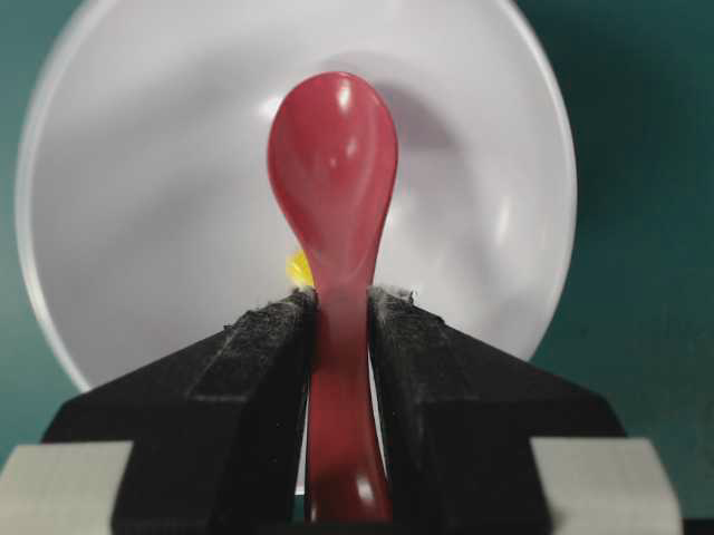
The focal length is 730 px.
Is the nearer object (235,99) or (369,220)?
(369,220)

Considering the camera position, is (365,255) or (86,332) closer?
(365,255)

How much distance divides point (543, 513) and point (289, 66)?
187mm

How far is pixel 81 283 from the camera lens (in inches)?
8.30

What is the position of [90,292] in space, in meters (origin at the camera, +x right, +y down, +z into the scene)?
(-0.077, 0.004, 0.212)

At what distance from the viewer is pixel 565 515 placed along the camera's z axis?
72mm

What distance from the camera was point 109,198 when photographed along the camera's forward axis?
0.220 m

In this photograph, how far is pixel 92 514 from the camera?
71 millimetres

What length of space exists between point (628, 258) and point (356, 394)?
0.120 meters

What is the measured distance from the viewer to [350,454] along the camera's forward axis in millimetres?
147

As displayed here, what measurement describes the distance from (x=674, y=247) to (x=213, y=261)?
148mm

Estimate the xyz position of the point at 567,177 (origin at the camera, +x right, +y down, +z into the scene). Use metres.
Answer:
(0.052, -0.024, 0.175)

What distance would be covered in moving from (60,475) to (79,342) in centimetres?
13.7

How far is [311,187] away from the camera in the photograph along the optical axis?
0.178m

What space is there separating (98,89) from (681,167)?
6.99 inches

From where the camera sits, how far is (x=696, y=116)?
225mm

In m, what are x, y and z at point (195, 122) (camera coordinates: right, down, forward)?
(-0.050, -0.050, 0.232)

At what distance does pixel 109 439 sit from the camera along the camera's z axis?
8.1 centimetres

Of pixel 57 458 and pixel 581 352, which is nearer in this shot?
pixel 57 458

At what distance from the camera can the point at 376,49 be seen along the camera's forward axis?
0.716 ft

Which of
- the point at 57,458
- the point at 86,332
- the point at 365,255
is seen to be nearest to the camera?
the point at 57,458

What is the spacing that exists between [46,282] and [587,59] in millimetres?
179

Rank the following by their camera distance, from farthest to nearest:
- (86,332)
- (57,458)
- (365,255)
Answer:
(86,332)
(365,255)
(57,458)
